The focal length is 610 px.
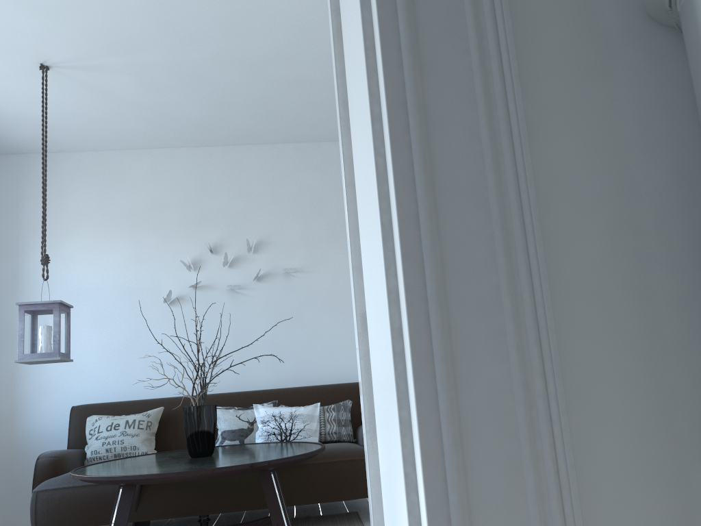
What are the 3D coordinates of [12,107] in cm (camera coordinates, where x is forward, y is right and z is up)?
(405, -225, 111)

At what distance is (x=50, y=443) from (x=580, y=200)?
4552mm

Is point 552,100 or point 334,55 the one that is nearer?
point 552,100

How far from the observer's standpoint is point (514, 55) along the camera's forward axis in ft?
2.55

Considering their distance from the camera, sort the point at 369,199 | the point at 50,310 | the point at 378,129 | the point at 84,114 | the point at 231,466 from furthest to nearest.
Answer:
1. the point at 84,114
2. the point at 50,310
3. the point at 231,466
4. the point at 369,199
5. the point at 378,129

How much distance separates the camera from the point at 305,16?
333cm

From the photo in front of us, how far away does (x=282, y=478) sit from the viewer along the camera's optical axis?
356 cm

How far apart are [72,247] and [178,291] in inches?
34.5

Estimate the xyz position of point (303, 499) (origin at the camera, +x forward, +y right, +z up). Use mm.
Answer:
(3545, -274, -1316)

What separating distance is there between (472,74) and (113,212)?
4.47 meters

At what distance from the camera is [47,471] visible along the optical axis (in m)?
3.61

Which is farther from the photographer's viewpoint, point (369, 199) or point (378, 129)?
point (369, 199)

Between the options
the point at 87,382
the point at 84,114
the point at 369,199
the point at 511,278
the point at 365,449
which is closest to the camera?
the point at 511,278

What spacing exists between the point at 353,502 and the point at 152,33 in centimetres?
330

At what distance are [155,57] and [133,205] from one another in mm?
1490

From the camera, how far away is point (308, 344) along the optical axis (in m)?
4.70

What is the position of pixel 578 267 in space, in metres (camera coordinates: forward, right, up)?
(0.79, 0.30, 0.01)

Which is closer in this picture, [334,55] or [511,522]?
[511,522]

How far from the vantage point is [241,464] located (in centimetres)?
269

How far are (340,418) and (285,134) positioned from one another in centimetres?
225

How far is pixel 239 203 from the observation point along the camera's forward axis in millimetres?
4860

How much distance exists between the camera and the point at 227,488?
3.51 metres

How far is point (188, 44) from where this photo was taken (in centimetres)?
350
